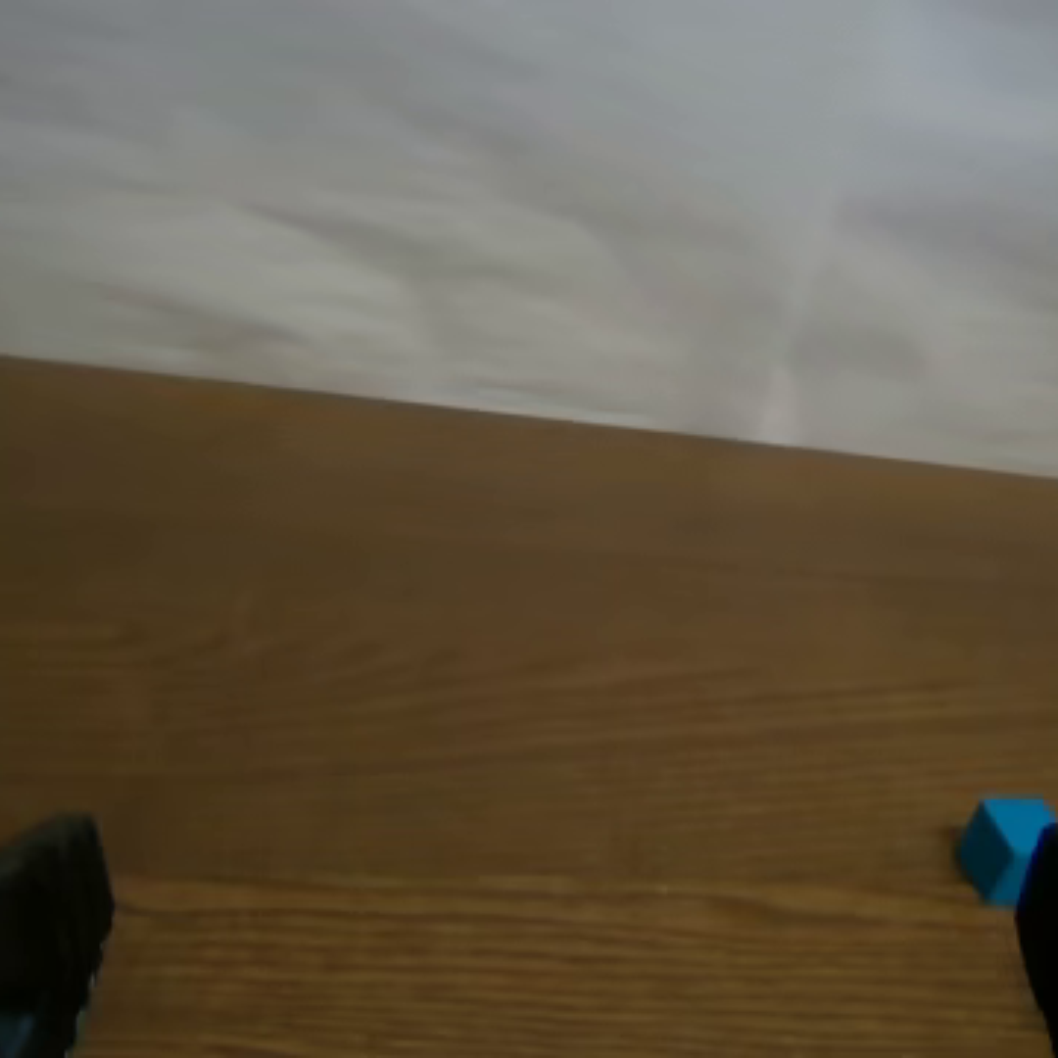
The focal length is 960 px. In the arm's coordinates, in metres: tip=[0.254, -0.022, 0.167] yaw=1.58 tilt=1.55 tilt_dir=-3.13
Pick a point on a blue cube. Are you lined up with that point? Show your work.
Blue cube: at (1006, 824)
Spot straight below the gripper: below the image
Offset right in the image ≈ 0.181 m
Offset up in the image ≈ 0.197 m
Image right, in the arm's axes = (cos(yaw), sin(yaw)) = (cos(1.58), sin(1.58)) = (-0.009, 1.000)
Image up, in the arm's axes = (-sin(yaw), cos(yaw)) = (-1.000, -0.009)
Move = offset right × image right + offset up × image up = 0.181 × (-0.009, 1.000) + 0.197 × (-1.000, -0.009) = (-0.199, 0.179) m
New position = tip + move = (0.254, -0.022) + (-0.199, 0.179) = (0.055, 0.157) m
Distance to move = √((-0.199)² + 0.179²) = 0.268 m
Lined up (within 0.02 m)? 0.268 ≥ 0.02, so no
